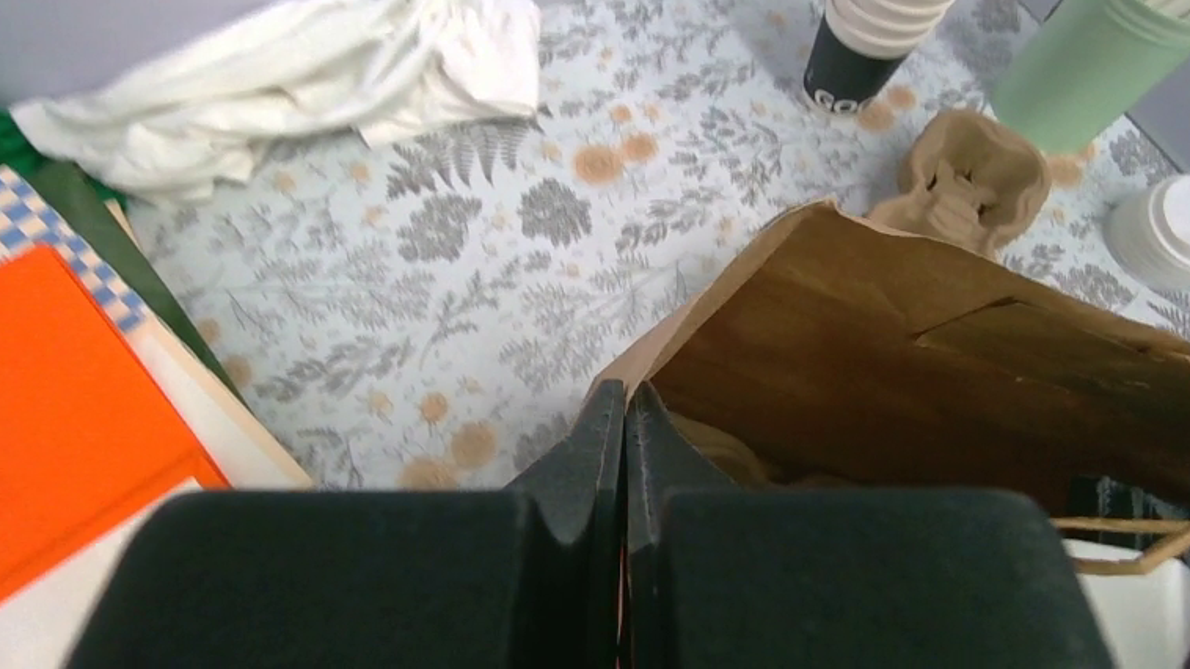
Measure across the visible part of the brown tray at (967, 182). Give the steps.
True size ≈ 10.4 cm
Opposite edges: (907, 154), (1023, 231)
Apparent size = √((1023 - 907)² + (231 - 154)²) = 139 px
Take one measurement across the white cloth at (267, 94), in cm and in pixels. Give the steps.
True size ≈ 38.9 cm
Opposite edges: (42, 152), (541, 24)
Apparent size = √((541 - 42)² + (152 - 24)²) = 515 px
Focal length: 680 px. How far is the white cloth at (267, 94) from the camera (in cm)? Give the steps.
Distance from the camera = focal length · true size / apparent size = 680 · 38.9 / 515 = 51.4 cm
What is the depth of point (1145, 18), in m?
0.50
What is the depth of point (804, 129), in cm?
60.9
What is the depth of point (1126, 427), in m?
0.24
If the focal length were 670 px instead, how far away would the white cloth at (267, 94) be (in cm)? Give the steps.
Distance from the camera = focal length · true size / apparent size = 670 · 38.9 / 515 = 50.6 cm
